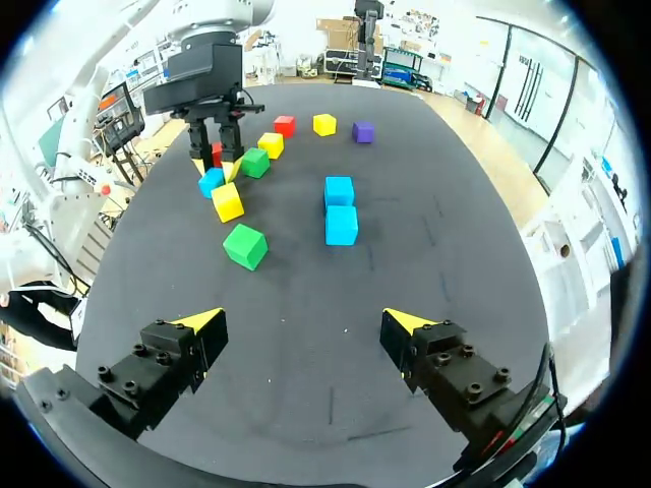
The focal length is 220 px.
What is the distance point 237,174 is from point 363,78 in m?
2.506

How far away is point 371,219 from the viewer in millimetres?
250

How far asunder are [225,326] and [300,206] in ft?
0.603

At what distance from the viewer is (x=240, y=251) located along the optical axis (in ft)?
0.623

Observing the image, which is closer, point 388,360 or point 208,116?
point 388,360

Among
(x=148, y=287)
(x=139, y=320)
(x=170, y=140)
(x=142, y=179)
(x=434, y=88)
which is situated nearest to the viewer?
(x=139, y=320)

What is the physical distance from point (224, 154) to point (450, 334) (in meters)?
0.266

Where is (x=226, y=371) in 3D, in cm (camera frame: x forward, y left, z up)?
(15.3, 7.6, -12.0)

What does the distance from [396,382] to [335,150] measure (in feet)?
1.072

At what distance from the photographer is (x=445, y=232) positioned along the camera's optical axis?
239 millimetres

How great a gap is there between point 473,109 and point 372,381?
179.53 inches

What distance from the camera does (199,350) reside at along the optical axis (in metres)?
0.071

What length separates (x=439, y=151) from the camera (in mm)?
348

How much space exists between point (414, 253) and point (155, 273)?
11.97 inches

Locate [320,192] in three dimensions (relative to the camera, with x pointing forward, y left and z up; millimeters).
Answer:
(274, -12, 57)

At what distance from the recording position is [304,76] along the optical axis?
2883mm

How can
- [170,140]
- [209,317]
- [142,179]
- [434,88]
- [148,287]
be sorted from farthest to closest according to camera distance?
[434,88] > [170,140] > [142,179] > [148,287] > [209,317]

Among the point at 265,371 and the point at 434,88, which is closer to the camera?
the point at 265,371

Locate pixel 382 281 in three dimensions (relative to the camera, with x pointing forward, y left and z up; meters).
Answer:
(0.205, -0.071, -0.044)

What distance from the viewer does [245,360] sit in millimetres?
161

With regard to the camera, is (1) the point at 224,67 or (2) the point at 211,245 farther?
(2) the point at 211,245

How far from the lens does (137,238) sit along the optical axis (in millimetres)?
233

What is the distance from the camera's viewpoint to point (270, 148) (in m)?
0.302
